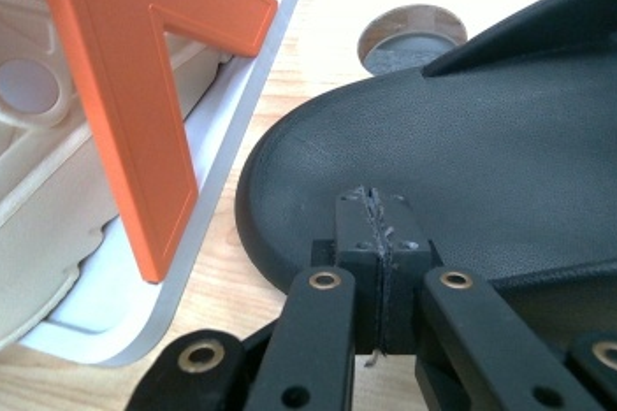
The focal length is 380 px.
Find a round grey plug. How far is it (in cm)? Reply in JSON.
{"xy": [412, 32], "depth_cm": 19.5}
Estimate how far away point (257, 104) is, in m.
0.181
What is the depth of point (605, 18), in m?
0.138
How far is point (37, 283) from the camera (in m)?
0.130
